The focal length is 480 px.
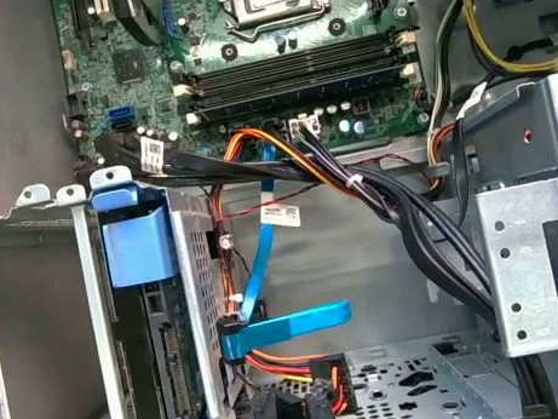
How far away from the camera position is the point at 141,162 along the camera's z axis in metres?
0.267

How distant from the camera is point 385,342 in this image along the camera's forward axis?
1.100ft

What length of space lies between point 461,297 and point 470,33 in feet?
0.582

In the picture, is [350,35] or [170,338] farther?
[350,35]

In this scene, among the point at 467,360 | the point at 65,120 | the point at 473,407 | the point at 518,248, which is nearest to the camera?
the point at 518,248

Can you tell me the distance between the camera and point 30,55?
302 millimetres

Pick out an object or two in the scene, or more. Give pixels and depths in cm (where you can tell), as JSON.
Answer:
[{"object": "blue cable", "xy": [260, 257]}, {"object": "black plug", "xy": [291, 409], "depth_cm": 14.1}]

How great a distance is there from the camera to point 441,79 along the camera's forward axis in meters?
0.318

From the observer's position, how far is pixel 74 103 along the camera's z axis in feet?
1.085

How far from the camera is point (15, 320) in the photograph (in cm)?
23.3

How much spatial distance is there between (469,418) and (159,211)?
16.8 centimetres

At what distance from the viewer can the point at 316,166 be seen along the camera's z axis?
0.270 m

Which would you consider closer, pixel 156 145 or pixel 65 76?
pixel 156 145

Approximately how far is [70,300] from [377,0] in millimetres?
275

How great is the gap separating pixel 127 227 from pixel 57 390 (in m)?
0.124

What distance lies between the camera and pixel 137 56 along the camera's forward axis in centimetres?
33.5

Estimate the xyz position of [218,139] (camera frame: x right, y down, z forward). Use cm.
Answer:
(-4.2, -4.7, 32.9)

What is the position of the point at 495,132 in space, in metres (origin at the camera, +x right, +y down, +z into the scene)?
(0.103, -0.036, 0.232)
